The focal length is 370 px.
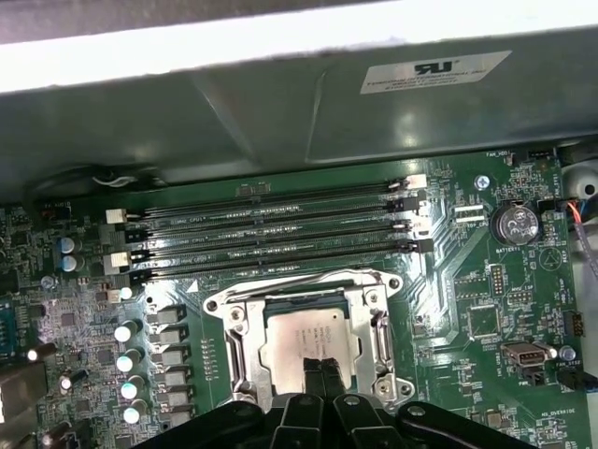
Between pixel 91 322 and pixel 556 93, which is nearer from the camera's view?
pixel 556 93

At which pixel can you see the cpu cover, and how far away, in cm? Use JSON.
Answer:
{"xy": [309, 339], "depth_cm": 18.3}

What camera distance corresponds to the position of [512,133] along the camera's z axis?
0.552ft

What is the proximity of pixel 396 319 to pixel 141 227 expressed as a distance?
13.9 cm

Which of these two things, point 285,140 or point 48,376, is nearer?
point 285,140

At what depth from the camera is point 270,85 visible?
0.083m

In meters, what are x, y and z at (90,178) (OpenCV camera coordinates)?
(-0.091, -0.022, 0.160)

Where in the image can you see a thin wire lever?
[291,284]

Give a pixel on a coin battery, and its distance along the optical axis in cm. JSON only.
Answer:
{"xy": [515, 224], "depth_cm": 18.7}

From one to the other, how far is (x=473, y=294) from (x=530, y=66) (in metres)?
0.134

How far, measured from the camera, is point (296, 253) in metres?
0.188

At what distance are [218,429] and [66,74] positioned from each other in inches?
3.49

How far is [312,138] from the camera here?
13.8 cm

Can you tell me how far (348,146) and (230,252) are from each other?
3.14 inches

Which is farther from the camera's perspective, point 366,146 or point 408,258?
point 408,258

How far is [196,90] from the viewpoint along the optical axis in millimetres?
82

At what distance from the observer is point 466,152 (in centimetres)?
19.2

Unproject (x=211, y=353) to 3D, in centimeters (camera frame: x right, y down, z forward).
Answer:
(-4.5, 6.4, 19.0)

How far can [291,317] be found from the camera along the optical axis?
18.3 cm

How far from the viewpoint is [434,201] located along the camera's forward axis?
192mm
